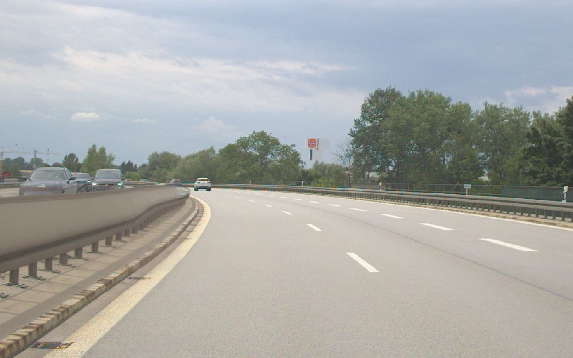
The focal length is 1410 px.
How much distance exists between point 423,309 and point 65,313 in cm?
400

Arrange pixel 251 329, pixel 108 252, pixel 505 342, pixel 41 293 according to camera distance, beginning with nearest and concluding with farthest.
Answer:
1. pixel 505 342
2. pixel 251 329
3. pixel 41 293
4. pixel 108 252

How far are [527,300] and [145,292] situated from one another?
4.88m

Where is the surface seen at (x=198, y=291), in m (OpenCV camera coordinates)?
(-1.14, 1.45, 18.32)

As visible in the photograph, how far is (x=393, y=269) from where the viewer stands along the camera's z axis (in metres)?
22.5

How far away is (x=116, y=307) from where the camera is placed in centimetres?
1610

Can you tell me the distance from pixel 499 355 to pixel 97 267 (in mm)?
9844

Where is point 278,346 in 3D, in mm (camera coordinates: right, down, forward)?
(-68, 1463, 12442)

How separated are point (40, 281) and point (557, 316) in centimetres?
623

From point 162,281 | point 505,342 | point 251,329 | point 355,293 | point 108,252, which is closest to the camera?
point 505,342

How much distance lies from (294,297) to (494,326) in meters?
3.89

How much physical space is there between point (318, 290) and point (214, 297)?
1.63 metres

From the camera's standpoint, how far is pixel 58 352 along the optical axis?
12020mm

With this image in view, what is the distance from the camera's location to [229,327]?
45.6 feet

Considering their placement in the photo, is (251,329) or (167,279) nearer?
(251,329)

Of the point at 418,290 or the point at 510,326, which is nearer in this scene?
the point at 510,326

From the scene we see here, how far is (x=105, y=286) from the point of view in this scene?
57.9ft

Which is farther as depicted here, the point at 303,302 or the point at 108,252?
the point at 108,252

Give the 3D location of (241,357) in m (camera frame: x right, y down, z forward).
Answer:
(-0.37, 1.47, 11.75)

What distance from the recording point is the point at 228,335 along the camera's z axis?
43.4 ft

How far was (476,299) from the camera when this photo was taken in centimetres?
1710

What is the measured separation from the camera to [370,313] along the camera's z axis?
606 inches

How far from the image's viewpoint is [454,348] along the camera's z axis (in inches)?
480
